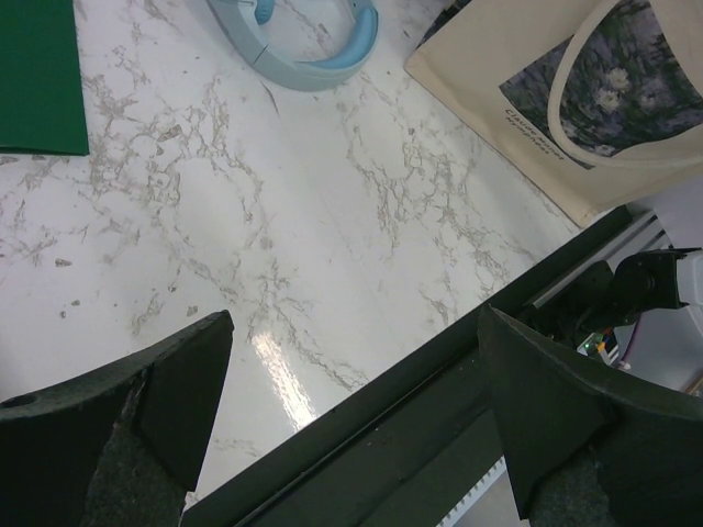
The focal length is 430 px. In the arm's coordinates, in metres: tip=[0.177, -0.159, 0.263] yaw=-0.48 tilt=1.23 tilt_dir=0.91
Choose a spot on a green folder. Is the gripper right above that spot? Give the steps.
Green folder: pixel (42, 115)
Going straight down, the gripper lands at: (225, 368)
Gap right in the picture ~ -0.164 m
Gap up in the picture ~ 0.192 m
Picture right, in the arm's axes = (cos(yaw), sin(yaw)) = (cos(-0.48), sin(-0.48)) = (0.887, -0.462)
Picture up, in the arm's axes = (-sin(yaw), cos(yaw)) = (0.462, 0.887)
Move = gap right * picture right + gap up * picture up = -0.164 * (0.887, -0.462) + 0.192 * (0.462, 0.887) = (-0.057, 0.246) m
Goal = tip + move = (0.177, -0.159) + (-0.057, 0.246) = (0.120, 0.087) m
Length of the move = sqrt((-0.057)**2 + 0.246**2) = 0.253 m
Lined up (within 0.02 m)? 0.253 >= 0.02, so no
